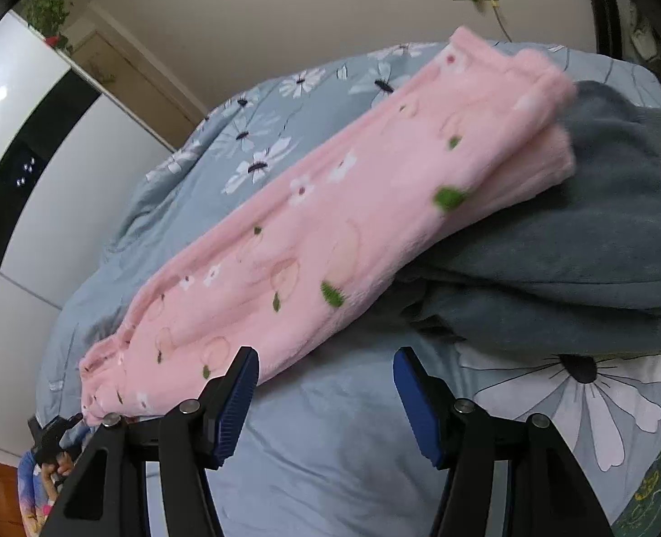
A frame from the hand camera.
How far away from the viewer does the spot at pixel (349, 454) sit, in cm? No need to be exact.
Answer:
18cm
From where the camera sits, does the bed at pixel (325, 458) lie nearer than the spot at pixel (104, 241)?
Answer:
Yes
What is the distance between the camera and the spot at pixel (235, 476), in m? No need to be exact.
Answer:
0.21m
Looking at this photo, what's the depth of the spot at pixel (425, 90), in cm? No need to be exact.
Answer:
18cm
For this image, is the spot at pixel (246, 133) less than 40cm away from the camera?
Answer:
No
